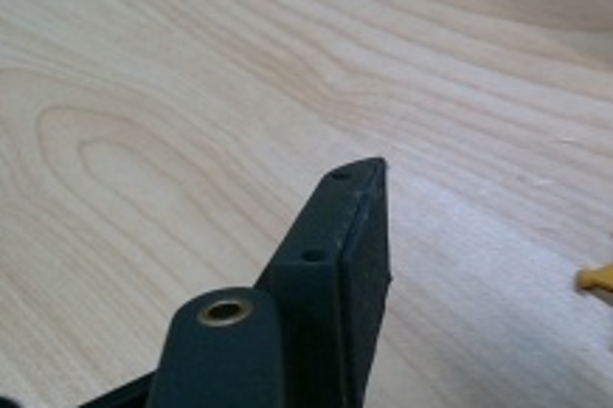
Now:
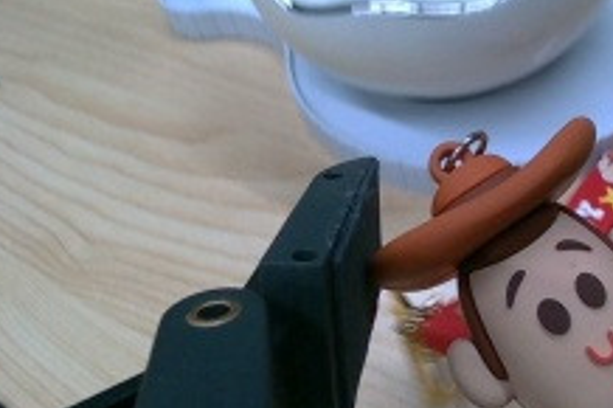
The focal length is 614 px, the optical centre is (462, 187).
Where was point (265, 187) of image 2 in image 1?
[570, 37]
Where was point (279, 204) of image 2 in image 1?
[595, 60]
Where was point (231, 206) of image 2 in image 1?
[531, 54]
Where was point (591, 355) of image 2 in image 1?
out of view
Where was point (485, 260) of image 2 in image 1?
moved
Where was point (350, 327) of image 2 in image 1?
on the gripper
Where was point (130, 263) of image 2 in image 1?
[409, 102]
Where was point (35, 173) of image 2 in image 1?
out of view
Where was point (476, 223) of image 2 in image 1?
out of view
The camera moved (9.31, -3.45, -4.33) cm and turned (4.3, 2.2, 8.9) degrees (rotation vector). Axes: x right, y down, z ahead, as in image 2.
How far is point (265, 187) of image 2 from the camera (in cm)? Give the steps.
Same point in image 1: (570, 37)
Lens distortion: small
Without the rotation = (570, 37) rotated by (-4.3, -2.2, -8.9) degrees = (524, 73)
Parallax in x = 524 − 265 = 259 px
Pixels from centre = 524 − 462 = 62 px
Depth = (focal length × move right − pixels from centre × move ahead) ÷ parallax = (614 × 9.31 − 62 × (-4.33)) ÷ 259 = (5716.34 − (-268.46)) ÷ 259 = 5984.8 ÷ 259 = 23.1 cm
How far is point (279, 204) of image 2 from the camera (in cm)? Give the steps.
Same point in image 1: (595, 60)
Lens distortion: small
Without the rotation = (595, 60) rotated by (-4.3, -2.2, -8.9) degrees = (552, 91)
Parallax in x = 552 − 279 = 273 px
Pixels from centre = 552 − 462 = 90 px
Depth = (focal length × move right − pixels from centre × move ahead) ÷ parallax = (614 × 9.31 − 90 × (-4.33)) ÷ 273 = (5716.34 − (-389.7)) ÷ 273 = 6106.04 ÷ 273 = 22.4 cm
